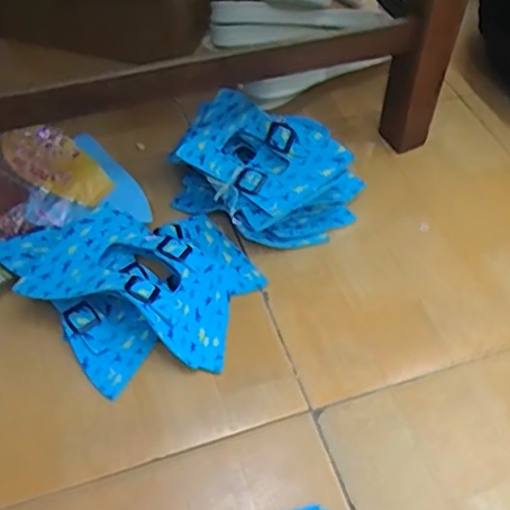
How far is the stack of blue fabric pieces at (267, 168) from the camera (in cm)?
72.9
